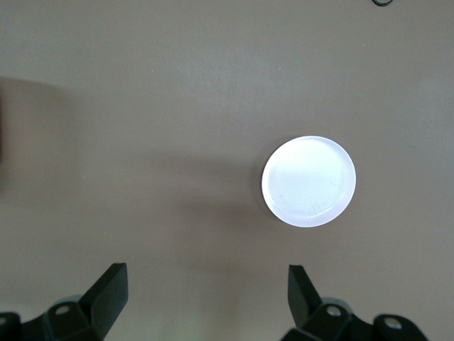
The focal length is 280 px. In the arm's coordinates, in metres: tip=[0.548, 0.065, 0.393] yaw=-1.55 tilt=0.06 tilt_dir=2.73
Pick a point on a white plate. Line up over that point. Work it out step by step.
White plate: at (309, 175)
Where the gripper would land: (226, 167)
Gap right in the image ~ 0.169 m
Gap up in the image ~ -0.016 m
Image right, in the arm's axes = (cos(yaw), sin(yaw)) = (cos(-1.55), sin(-1.55)) = (0.021, -1.000)
Image up, in the arm's axes = (-sin(yaw), cos(yaw)) = (1.000, 0.021)
Move = gap right * image right + gap up * image up = 0.169 * (0.021, -1.000) + (-0.016) * (1.000, 0.021) = (-0.012, -0.169) m
Target = tip + move = (0.548, 0.065) + (-0.012, -0.169) = (0.536, -0.104) m
Distance to move = sqrt((-0.012)**2 + (-0.169)**2) = 0.169 m
Already lined up (within 0.02 m)? 0.169 >= 0.02, so no
